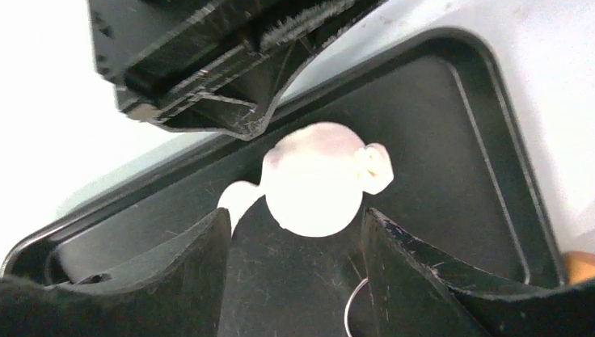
Q: What's the distance to the dough at (316, 174) from the camera position?
A: Its depth is about 240 mm.
Q: Please report the distance between the lens and the spot at pixel (476, 124).
A: Depth: 249 mm.
Q: how far away is the spot at pixel (107, 136) from the camera in this shot
A: 225 mm or so.
Q: Depth to the tray at (453, 141), please.
A: It's roughly 250 mm from the lens.
Q: Does the gap between the lens and the spot at pixel (420, 200) exceed 400 mm?
A: nope
